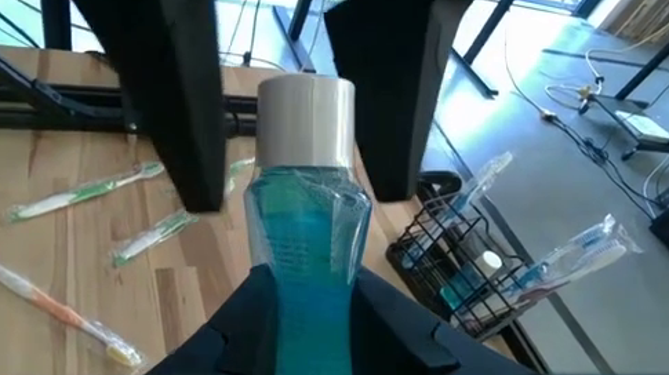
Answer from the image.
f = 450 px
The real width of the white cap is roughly 2.1 cm.
